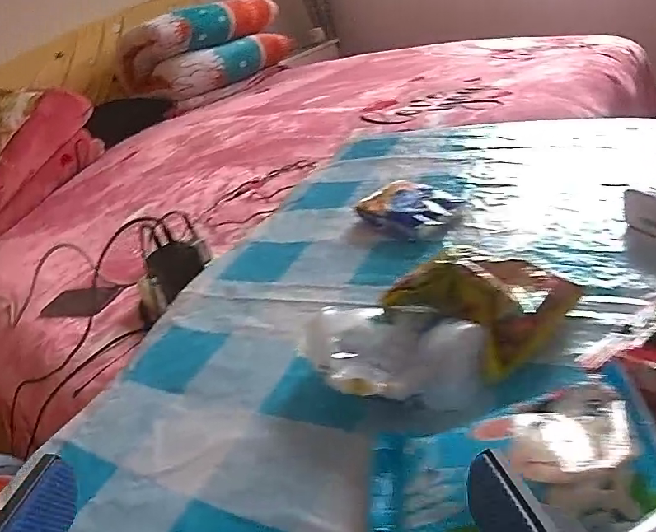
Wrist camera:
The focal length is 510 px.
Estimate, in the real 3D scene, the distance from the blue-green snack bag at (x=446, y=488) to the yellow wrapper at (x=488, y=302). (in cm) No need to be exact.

It's about 10 centimetres.

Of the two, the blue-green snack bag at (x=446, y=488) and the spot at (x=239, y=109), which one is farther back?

The farther one is the spot at (x=239, y=109).

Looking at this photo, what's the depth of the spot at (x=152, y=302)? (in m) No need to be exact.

Its depth is about 0.56 metres.

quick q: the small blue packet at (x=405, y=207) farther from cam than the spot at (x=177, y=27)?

nope

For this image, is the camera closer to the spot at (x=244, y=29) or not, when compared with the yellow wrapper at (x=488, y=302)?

nope

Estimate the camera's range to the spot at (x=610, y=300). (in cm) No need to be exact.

Maybe 24 centimetres.

